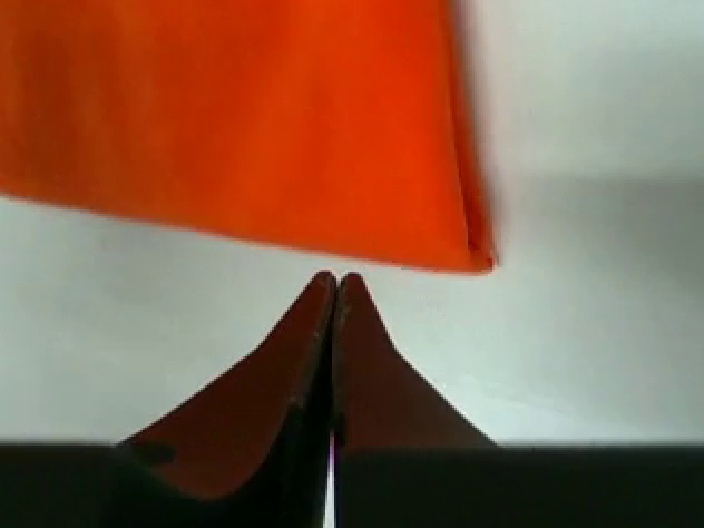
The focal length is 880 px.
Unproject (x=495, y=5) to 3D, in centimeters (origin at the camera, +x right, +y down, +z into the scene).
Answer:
(3.1, -5.5, 18.2)

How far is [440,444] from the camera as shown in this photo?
0.08 m

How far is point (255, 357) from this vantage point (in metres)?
0.10

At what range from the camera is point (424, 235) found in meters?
0.22

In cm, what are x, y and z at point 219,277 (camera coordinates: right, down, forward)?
(-4.5, 0.4, 30.4)

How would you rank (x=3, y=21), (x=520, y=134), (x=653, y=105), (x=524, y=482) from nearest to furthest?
1. (x=524, y=482)
2. (x=653, y=105)
3. (x=520, y=134)
4. (x=3, y=21)

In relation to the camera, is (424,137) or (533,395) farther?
(533,395)

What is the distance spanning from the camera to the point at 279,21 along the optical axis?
20.8 centimetres

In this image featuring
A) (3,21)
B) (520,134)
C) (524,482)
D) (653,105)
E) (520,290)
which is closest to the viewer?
(524,482)

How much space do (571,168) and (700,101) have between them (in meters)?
0.03

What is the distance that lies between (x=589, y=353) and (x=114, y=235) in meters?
0.19

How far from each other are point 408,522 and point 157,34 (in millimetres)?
221

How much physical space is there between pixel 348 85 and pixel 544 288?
0.231 feet

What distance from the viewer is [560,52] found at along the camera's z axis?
17.9 centimetres

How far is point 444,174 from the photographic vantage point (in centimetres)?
20.4

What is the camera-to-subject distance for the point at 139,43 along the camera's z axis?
240 millimetres

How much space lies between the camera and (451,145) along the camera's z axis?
0.20 metres

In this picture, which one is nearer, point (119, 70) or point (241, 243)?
point (119, 70)

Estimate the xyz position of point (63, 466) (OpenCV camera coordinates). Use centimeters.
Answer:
(-1.1, 0.8, 3.4)

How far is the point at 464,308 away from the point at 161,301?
0.459 ft

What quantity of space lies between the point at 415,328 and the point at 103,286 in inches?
6.11

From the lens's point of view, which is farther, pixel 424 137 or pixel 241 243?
pixel 241 243

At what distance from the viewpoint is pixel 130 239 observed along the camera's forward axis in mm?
325
